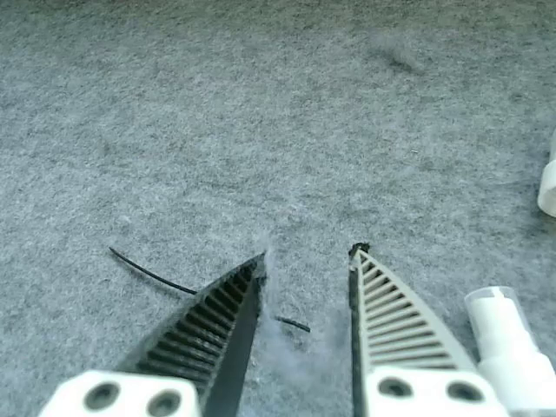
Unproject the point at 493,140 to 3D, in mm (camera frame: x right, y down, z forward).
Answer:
(106, -33, 193)

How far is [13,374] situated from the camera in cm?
17.4

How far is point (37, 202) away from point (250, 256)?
13.5cm

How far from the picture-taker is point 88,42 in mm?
309

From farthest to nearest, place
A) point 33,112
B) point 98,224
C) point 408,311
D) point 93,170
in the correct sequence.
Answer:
point 33,112 → point 93,170 → point 98,224 → point 408,311

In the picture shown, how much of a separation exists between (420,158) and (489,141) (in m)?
0.03

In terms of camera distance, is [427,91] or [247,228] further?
[427,91]

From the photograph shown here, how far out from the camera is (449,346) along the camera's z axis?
0.09 meters

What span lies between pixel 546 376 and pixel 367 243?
0.255 feet

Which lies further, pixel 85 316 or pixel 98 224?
pixel 98 224

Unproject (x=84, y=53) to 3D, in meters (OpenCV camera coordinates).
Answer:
(-0.148, -0.118, 0.301)

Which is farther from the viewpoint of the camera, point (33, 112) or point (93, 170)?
point (33, 112)

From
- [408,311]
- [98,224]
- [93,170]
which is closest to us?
[408,311]

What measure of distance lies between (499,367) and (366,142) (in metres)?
0.12

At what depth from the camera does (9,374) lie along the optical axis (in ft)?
0.57

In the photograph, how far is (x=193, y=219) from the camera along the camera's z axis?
20.1 cm

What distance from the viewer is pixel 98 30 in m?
0.32

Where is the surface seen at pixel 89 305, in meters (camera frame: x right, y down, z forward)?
(-0.088, 0.046, 0.185)

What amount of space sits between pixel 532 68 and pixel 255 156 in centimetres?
15.8

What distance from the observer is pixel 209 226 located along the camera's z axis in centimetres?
19.7

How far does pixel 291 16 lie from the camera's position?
27.8 centimetres

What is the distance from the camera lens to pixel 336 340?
157mm

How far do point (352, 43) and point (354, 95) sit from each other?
0.05 m
